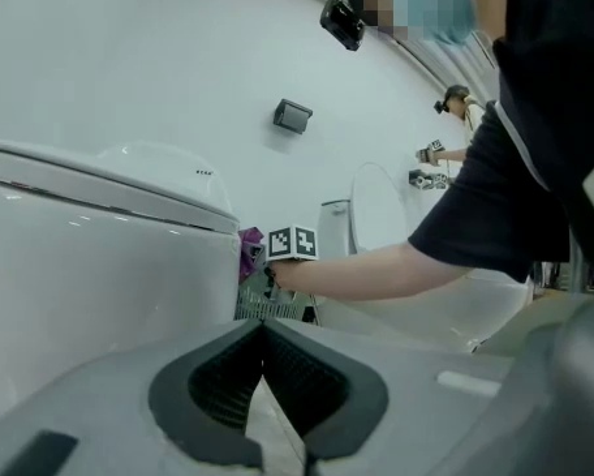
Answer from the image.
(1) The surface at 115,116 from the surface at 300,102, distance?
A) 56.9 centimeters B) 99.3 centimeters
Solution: B) 99.3 centimeters
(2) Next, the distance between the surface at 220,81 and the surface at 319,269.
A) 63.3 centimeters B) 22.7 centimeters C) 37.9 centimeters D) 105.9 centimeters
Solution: D) 105.9 centimeters
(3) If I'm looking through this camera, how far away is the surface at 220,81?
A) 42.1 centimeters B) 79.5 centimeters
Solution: B) 79.5 centimeters
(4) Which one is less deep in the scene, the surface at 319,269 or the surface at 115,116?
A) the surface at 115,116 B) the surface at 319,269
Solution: B) the surface at 319,269
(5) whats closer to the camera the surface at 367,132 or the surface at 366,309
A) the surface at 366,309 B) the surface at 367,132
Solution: A) the surface at 366,309
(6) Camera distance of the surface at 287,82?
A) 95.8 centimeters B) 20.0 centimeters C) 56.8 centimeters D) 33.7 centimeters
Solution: A) 95.8 centimeters
